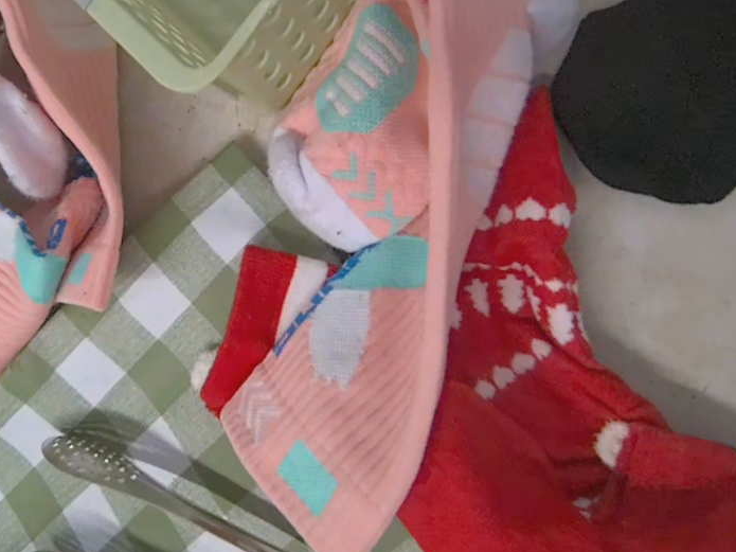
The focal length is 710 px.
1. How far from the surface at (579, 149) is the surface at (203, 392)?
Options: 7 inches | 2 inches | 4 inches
7 inches
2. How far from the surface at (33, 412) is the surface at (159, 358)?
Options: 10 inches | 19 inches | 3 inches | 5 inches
3 inches
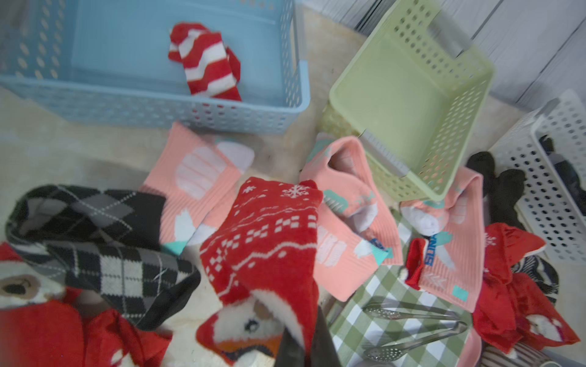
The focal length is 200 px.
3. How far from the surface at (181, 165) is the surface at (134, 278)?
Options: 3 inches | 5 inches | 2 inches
5 inches
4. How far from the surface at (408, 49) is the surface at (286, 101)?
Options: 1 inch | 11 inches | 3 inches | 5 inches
11 inches
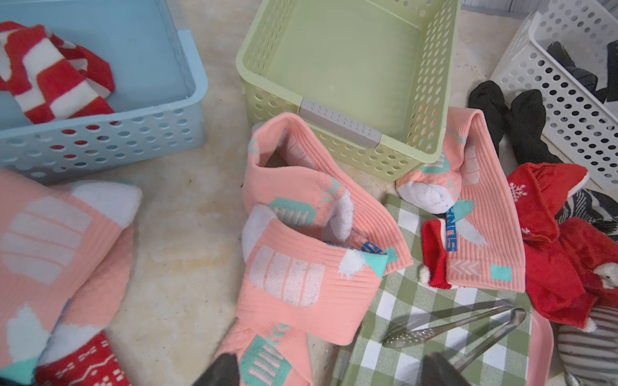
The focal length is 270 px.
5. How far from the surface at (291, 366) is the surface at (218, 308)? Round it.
3 inches
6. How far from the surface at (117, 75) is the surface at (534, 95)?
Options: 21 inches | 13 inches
21 inches
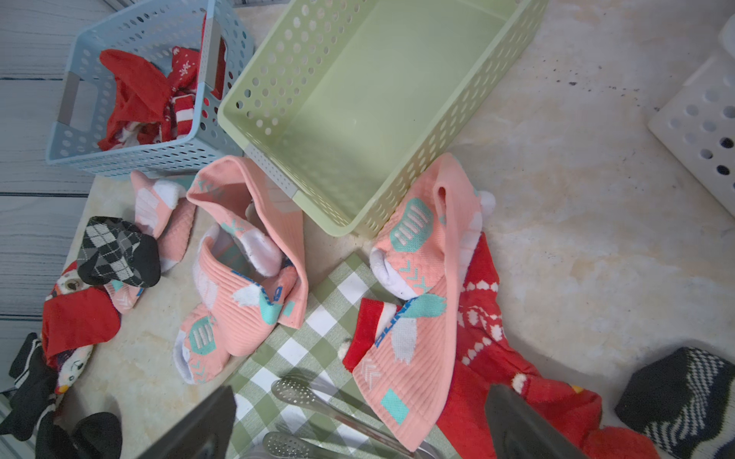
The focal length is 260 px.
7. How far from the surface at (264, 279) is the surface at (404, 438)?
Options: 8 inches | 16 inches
8 inches
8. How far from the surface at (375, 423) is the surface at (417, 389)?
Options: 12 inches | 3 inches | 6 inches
3 inches
